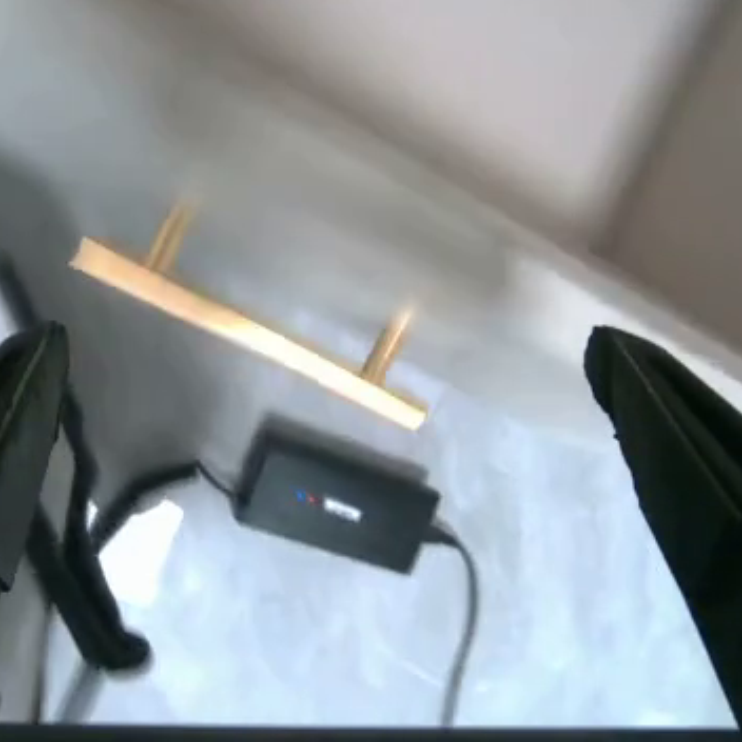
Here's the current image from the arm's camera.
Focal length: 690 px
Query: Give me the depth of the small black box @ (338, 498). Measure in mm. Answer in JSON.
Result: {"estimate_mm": 790}
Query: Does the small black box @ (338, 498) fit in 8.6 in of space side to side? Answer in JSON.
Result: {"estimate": true}
